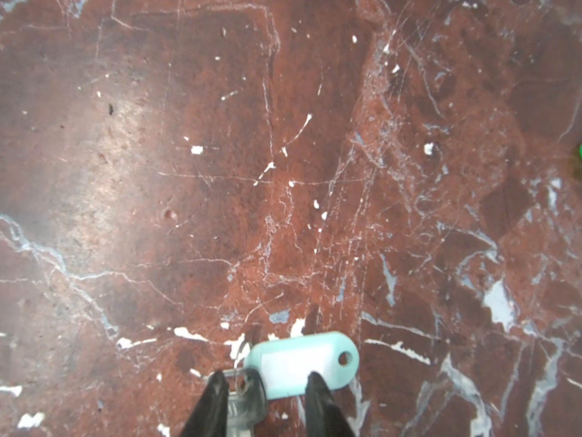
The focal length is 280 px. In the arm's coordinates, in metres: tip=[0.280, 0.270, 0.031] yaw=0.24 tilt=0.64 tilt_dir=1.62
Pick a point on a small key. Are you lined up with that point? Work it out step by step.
Small key: at (246, 404)
Where the gripper would land, going straight down: (252, 363)
Gap right in the picture ~ -0.003 m
Gap up in the picture ~ -0.015 m
Picture right, in the arm's axes = (cos(yaw), sin(yaw)) = (cos(0.24), sin(0.24)) = (0.971, 0.238)
Picture up, in the arm's axes = (-sin(yaw), cos(yaw)) = (-0.238, 0.971)
Move = gap right * picture right + gap up * picture up = -0.003 * (0.971, 0.238) + (-0.015) * (-0.238, 0.971) = (0.001, -0.015) m
New position = tip + move = (0.280, 0.270) + (0.001, -0.015) = (0.281, 0.255) m
Distance to move = sqrt(0.001**2 + (-0.015)**2) = 0.015 m
Lined up (within 0.02 m)? 0.015 < 0.02, so yes
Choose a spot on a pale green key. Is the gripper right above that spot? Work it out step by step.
Pale green key: at (285, 360)
Where the gripper would land, going straight down: (252, 363)
Gap right in the picture ~ 0.014 m
Gap up in the picture ~ 0.001 m
Picture right, in the arm's axes = (cos(yaw), sin(yaw)) = (cos(0.24), sin(0.24)) = (0.971, 0.238)
Picture up, in the arm's axes = (-sin(yaw), cos(yaw)) = (-0.238, 0.971)
Move = gap right * picture right + gap up * picture up = 0.014 * (0.971, 0.238) + 0.001 * (-0.238, 0.971) = (0.013, 0.004) m
New position = tip + move = (0.280, 0.270) + (0.013, 0.004) = (0.293, 0.274) m
Distance to move = sqrt(0.013**2 + 0.004**2) = 0.014 m
Lined up (within 0.02 m)? 0.014 < 0.02, so yes
